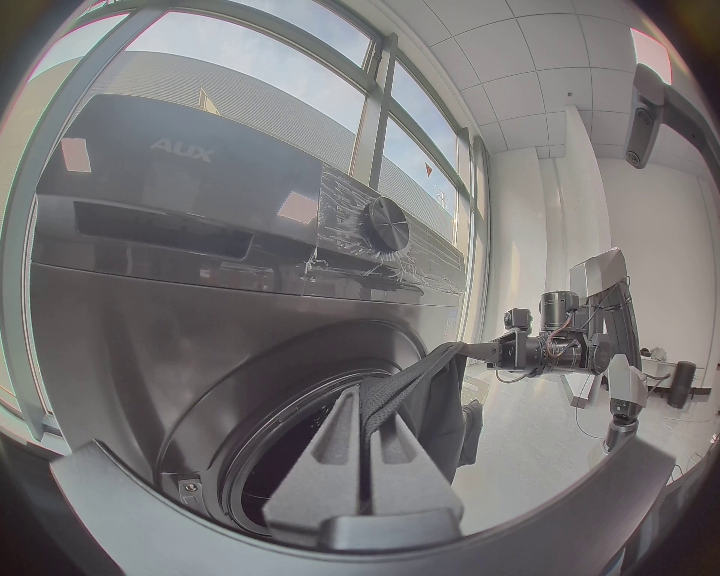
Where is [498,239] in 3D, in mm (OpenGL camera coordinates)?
(1660, 577, -1990)

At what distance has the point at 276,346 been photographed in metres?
0.143

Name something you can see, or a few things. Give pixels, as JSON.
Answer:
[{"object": "hem", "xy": [397, 378]}]

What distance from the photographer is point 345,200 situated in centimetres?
17.1

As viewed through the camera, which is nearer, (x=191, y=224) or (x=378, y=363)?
(x=191, y=224)

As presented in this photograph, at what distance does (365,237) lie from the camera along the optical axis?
0.183m

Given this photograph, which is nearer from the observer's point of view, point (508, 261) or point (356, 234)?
point (356, 234)

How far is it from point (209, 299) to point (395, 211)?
0.635ft

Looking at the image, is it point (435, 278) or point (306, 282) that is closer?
point (306, 282)

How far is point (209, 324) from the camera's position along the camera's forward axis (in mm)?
107

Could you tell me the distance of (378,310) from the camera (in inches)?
8.48

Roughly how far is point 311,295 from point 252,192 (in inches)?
3.49

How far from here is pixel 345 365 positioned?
204 mm

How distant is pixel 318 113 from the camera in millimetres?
794

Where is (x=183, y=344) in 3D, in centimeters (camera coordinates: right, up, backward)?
(-11.3, -3.7, -9.5)

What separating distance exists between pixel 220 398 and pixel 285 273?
0.109 m

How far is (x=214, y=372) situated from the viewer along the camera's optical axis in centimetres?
11.1

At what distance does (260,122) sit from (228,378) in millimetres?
976
